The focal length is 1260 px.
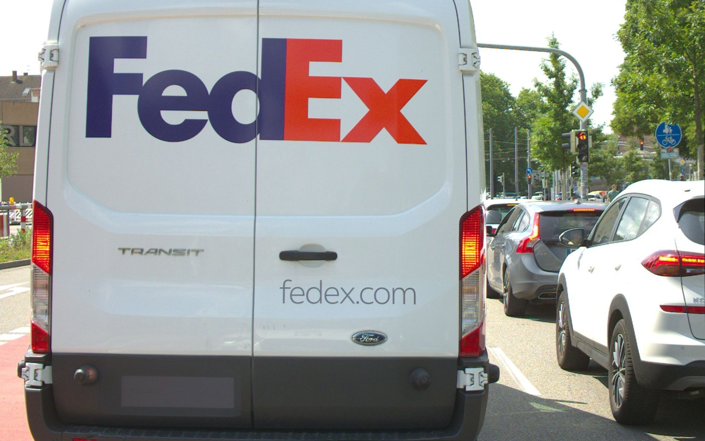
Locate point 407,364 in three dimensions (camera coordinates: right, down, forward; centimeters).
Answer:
(23, 60, 513)

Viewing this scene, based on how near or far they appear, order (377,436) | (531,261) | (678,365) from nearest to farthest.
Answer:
(377,436), (678,365), (531,261)

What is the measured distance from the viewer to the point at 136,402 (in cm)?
512

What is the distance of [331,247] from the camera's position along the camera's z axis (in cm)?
517

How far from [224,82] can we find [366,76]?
592 millimetres

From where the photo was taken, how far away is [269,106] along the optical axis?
518 cm

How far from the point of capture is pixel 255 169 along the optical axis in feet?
17.1

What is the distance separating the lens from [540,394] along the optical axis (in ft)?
32.1

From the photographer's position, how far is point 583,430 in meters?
8.40

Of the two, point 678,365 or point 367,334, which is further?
point 678,365

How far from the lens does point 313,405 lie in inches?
200

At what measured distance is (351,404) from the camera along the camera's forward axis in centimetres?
514

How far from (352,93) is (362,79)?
72mm

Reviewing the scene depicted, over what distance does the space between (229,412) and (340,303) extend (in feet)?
2.10

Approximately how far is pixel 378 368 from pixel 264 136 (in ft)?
3.46

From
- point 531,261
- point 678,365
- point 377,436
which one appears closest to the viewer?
point 377,436

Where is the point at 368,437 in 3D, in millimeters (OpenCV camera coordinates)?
(73, 893, 5104)

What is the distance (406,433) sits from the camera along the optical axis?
201 inches

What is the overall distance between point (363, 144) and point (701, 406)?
13.2 feet

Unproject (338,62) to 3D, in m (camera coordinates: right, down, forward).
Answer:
(-0.05, -0.63, 5.25)

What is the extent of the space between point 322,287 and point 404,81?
0.92 m

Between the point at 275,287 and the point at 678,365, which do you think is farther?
the point at 678,365
